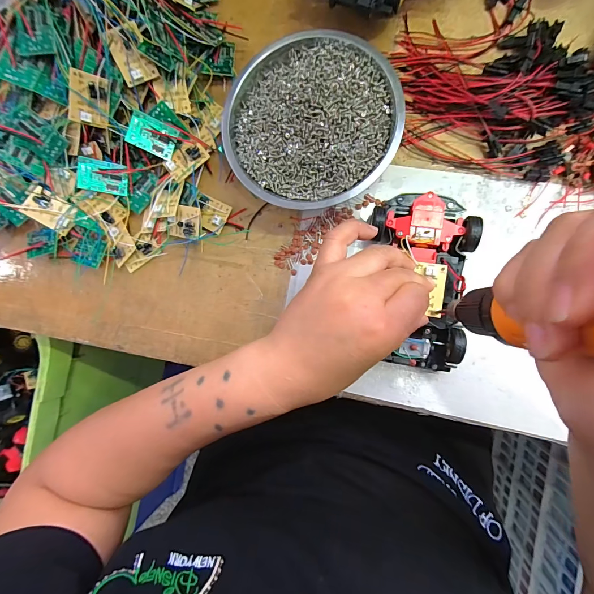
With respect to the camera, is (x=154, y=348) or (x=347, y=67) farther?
(x=154, y=348)

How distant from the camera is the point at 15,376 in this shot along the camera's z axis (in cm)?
49.5

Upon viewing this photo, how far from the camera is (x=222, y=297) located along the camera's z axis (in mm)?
313

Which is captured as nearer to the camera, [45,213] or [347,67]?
[347,67]

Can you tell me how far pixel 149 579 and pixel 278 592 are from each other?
0.07 m

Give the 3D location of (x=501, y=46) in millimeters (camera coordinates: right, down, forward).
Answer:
(179, -219, 281)

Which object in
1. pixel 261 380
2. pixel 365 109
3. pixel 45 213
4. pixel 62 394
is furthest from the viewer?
pixel 62 394

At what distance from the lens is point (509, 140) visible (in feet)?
0.90

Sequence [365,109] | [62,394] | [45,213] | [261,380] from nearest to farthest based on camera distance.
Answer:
[261,380] → [365,109] → [45,213] → [62,394]

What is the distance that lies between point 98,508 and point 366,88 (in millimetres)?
376

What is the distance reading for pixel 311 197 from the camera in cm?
26.8

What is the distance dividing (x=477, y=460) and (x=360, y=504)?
20.3cm

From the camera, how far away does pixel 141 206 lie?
1.042 feet

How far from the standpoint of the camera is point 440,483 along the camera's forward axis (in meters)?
0.31

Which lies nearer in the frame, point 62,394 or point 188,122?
point 188,122

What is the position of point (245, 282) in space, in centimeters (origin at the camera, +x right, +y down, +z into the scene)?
(-4.9, -1.4, 31.1)

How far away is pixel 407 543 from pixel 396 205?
256 mm

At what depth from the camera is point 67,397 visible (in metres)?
0.47

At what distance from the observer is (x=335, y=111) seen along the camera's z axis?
0.26 meters

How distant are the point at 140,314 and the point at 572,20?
0.47 m

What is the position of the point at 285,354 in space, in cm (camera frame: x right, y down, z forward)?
(-0.7, 3.6, 20.1)

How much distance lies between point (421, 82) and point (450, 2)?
8.0 centimetres

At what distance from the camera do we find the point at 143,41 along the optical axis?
0.895ft
